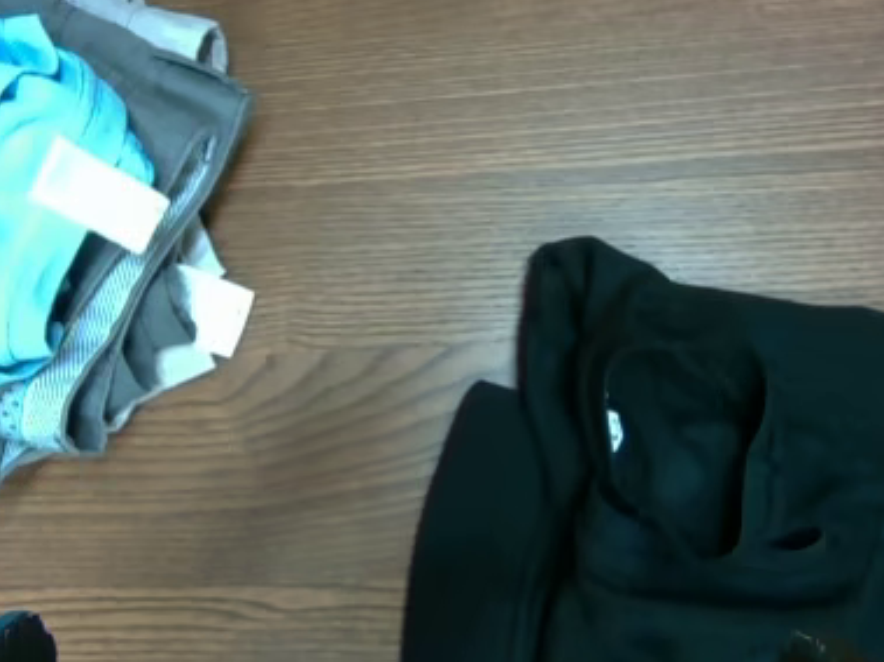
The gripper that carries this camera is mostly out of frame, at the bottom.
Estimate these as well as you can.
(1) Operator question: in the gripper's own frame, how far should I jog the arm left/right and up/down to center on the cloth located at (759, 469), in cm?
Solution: 15.8 cm right, 11.5 cm down
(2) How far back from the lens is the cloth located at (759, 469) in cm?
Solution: 34.9 cm
